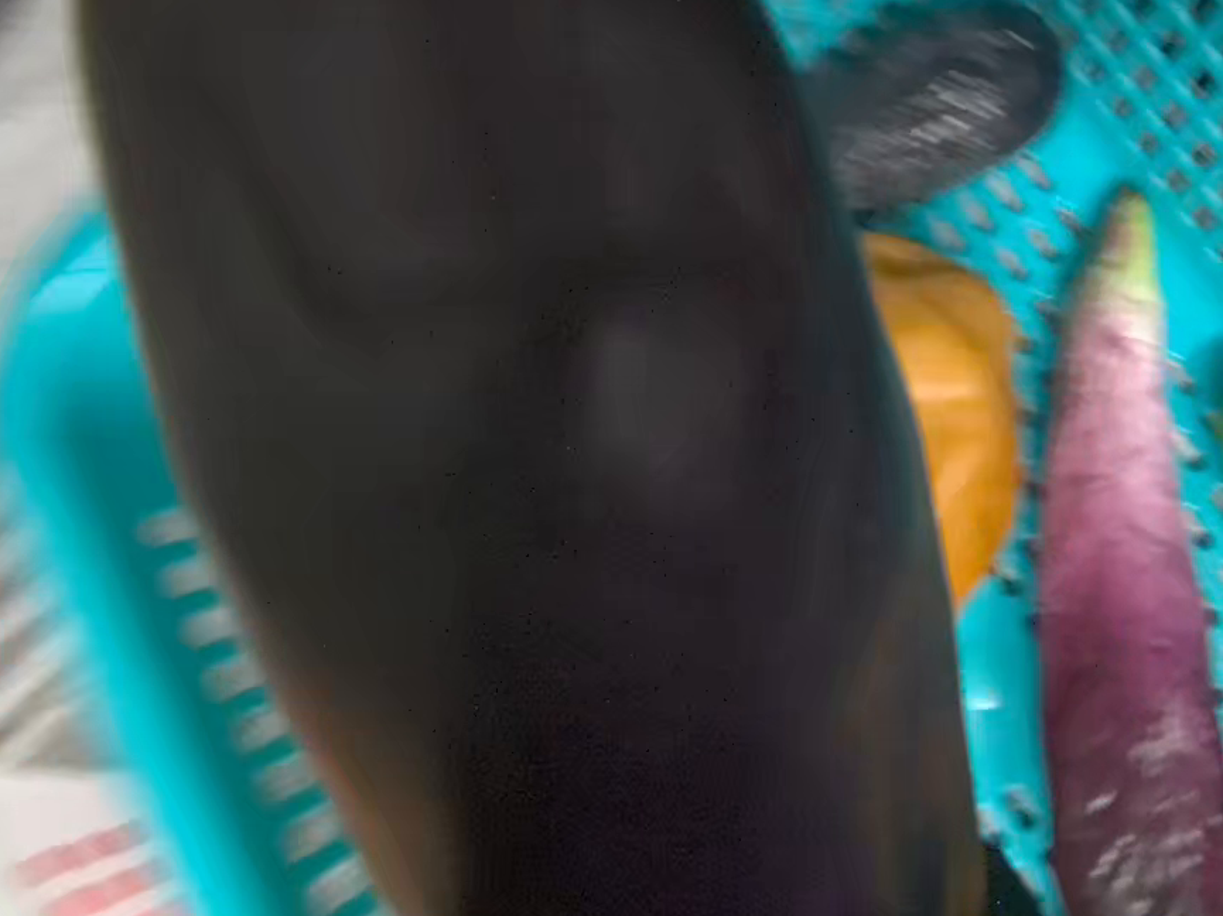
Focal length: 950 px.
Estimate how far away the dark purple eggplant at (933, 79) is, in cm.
22.3
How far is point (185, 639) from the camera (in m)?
0.182
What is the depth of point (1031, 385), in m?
0.237
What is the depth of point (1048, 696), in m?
0.214
